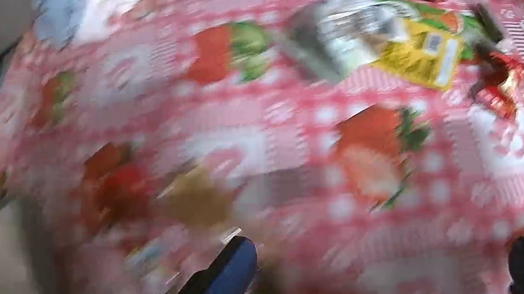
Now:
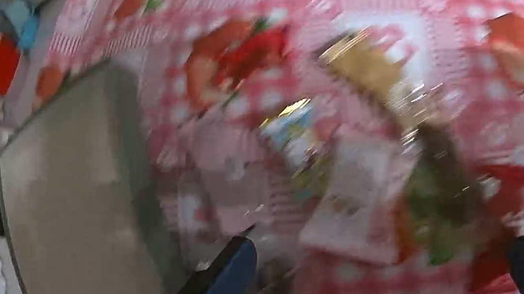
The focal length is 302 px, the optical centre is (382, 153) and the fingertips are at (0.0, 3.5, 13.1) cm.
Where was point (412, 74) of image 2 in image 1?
[247, 202]
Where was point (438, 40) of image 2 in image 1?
[278, 158]
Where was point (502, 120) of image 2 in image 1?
[347, 242]
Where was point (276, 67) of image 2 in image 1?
[137, 197]
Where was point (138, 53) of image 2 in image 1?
[48, 169]
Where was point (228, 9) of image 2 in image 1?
[106, 131]
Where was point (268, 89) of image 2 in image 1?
[133, 219]
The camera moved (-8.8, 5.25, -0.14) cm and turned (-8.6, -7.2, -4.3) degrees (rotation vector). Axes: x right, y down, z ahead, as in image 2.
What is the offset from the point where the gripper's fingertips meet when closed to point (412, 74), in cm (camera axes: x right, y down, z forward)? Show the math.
Match in image 1: (247, 202)
Lens distortion: too large to triangulate
Estimated depth ≈ 20.2 cm
Right of the camera ≈ 2.0 cm
Down from the camera ≈ -5.5 cm
Offset = (right, down, depth) - fingertips = (2.0, -5.5, 20.2) - (0.0, 3.5, 13.1) = (2.0, -9.0, 7.1) cm
Between the fingers? no
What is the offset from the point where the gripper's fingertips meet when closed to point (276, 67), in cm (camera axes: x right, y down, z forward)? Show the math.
Match in image 1: (137, 197)
Lens distortion: too large to triangulate
Estimated depth ≈ 19.3 cm
Right of the camera ≈ -7.4 cm
Down from the camera ≈ -6.0 cm
Offset = (right, down, depth) - fingertips = (-7.4, -6.0, 19.3) - (0.0, 3.5, 13.1) = (-7.4, -9.5, 6.2) cm
Between the fingers? no
